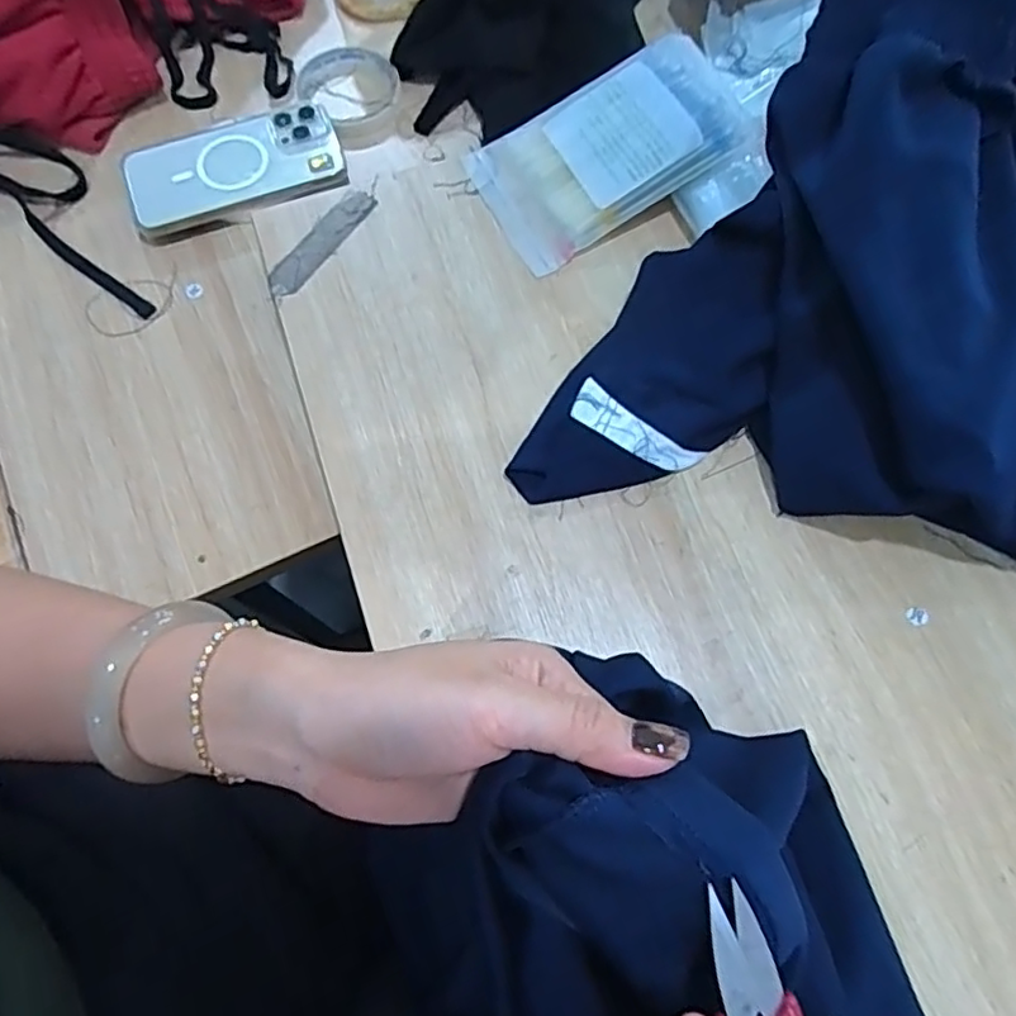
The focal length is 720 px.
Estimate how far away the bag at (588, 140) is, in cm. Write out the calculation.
Opposite edges: (498, 226), (727, 82)
True size across the line of sight ~ 18.9 cm
Size in pixels = sqrt((727 - 498)**2 + (226 - 82)**2) = 271 px
Distance from the camera = focal length * true size / size in pixels = 720 * 18.9 / 271 = 50.2 cm
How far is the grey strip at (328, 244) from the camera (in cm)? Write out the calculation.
Opposite edges: (370, 192), (271, 296)
True size across the line of sight ~ 10.0 cm
Size in pixels = sqrt((370 - 271)**2 + (296 - 192)**2) = 144 px
Distance from the camera = focal length * true size / size in pixels = 720 * 10.0 / 144 = 50.0 cm
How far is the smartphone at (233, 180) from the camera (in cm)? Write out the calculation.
Opposite edges: (129, 199), (338, 137)
True size across the line of sight ~ 16.7 cm
Size in pixels = sqrt((338 - 129)**2 + (199 - 137)**2) = 218 px
Distance from the camera = focal length * true size / size in pixels = 720 * 16.7 / 218 = 55.2 cm
